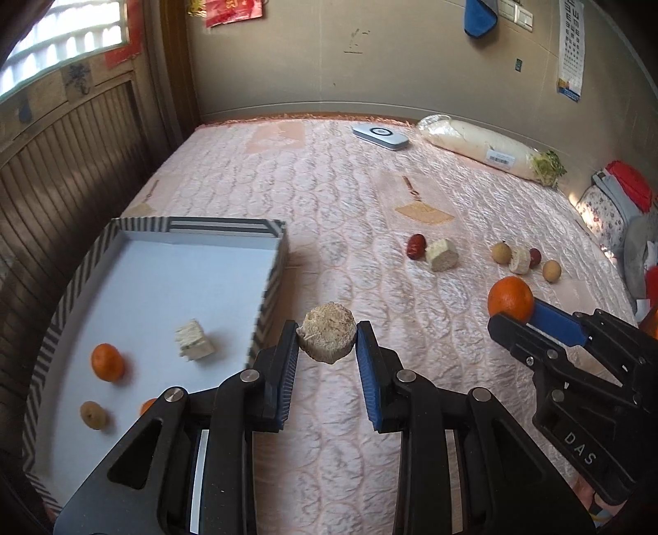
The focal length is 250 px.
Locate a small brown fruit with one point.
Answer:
(93, 415)

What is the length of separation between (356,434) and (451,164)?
0.419 metres

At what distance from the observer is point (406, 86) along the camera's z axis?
1.887ft

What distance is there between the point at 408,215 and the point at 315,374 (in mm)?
204

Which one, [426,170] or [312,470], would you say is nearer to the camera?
[312,470]

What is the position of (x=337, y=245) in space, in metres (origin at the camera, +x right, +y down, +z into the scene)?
(0.012, -0.022, 0.243)

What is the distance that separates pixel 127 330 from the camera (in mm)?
174

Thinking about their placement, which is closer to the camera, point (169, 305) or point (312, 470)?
point (312, 470)

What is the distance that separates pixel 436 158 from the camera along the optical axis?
38.4 cm

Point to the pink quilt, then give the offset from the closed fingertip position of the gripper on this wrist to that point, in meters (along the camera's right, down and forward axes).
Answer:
(370, 198), offset (0.055, -0.121, 0.167)

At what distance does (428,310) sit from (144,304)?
0.845 ft

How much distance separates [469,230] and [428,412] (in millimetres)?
267

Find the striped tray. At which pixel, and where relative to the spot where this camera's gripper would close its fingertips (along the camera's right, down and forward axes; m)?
(272,272), offset (-0.038, -0.033, 0.047)

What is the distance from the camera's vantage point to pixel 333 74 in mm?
557

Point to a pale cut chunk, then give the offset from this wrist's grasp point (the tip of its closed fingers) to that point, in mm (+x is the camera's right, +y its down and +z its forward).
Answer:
[327,332], offset (1, -6, -19)

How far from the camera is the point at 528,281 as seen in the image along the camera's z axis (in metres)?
0.220

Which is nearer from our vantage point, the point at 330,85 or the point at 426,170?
the point at 426,170

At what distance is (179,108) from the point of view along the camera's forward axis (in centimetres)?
51.0

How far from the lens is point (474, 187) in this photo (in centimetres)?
33.4

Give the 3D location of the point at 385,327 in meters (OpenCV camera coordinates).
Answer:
(0.047, 0.046, 0.191)

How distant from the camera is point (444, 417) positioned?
0.208 ft

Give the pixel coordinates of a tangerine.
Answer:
[107, 362]
